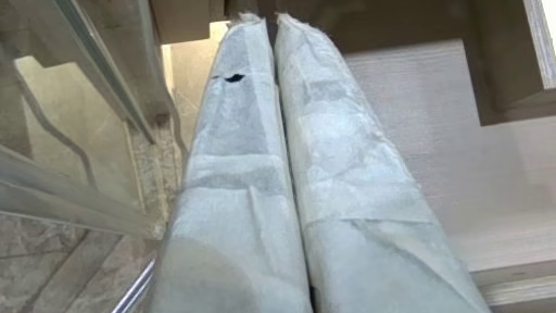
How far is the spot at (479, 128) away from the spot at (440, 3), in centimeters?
14.0

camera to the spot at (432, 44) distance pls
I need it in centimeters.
77.1

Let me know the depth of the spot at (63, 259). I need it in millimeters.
927

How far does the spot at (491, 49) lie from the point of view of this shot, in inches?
29.3

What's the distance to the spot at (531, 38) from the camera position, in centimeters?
65.8

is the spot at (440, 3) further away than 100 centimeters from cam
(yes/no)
No.

